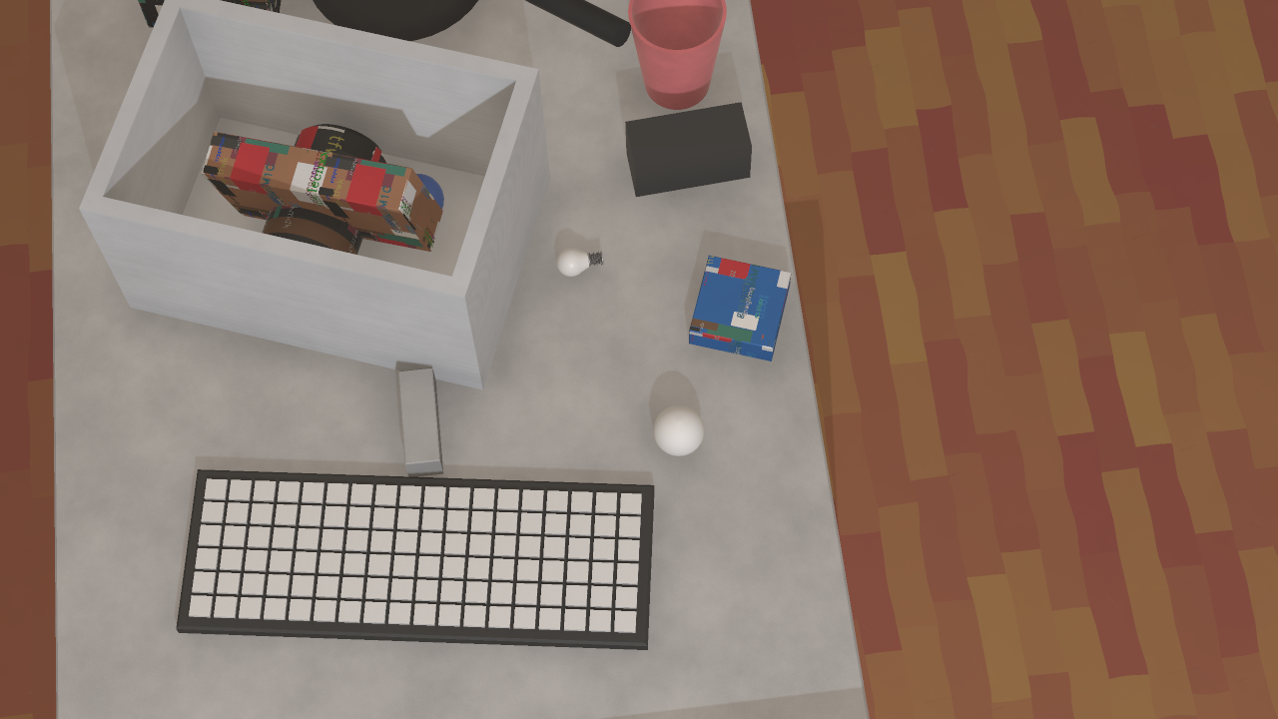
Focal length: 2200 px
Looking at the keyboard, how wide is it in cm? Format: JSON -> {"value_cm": 13}
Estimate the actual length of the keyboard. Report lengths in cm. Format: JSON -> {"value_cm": 36}
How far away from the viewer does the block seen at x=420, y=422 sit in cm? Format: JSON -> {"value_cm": 171}
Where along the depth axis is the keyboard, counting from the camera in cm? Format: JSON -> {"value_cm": 168}
